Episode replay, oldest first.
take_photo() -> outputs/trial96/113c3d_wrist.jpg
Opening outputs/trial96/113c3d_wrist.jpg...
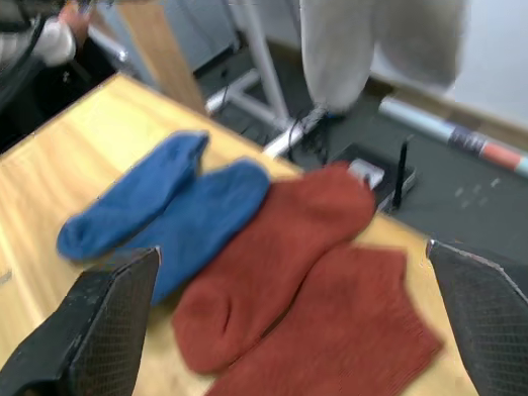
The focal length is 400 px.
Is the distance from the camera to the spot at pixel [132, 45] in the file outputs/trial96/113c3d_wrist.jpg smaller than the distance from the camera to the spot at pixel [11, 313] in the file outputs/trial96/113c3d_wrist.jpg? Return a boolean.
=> False
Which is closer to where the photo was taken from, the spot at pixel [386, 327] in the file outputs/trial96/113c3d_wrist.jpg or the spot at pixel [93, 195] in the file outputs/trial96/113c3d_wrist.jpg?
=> The spot at pixel [386, 327] in the file outputs/trial96/113c3d_wrist.jpg
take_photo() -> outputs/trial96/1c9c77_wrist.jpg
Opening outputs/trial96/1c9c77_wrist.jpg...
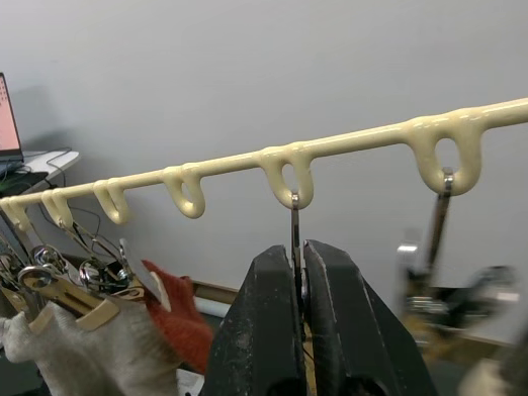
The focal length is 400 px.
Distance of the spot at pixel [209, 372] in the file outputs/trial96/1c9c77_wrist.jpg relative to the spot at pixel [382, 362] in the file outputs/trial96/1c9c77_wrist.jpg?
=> About 0.028 meters
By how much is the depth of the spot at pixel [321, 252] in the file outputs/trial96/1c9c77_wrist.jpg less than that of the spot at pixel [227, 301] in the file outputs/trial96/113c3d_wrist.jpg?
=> 0.174 meters
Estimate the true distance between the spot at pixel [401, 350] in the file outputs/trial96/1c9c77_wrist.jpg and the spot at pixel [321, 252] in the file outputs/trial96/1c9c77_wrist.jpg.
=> About 0.030 meters
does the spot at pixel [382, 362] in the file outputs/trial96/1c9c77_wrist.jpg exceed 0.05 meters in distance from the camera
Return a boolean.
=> True
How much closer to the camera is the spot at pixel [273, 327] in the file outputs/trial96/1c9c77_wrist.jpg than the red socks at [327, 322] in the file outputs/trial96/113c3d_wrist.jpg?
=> 0.176 meters
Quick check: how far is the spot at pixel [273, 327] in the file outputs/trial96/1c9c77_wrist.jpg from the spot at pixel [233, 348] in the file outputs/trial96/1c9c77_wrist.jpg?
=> About 0.008 meters
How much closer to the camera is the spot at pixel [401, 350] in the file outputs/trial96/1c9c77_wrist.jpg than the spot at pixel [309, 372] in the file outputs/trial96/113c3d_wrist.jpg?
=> 0.157 meters
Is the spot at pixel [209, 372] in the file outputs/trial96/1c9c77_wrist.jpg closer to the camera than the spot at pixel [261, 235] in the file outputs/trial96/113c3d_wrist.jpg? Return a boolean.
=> True
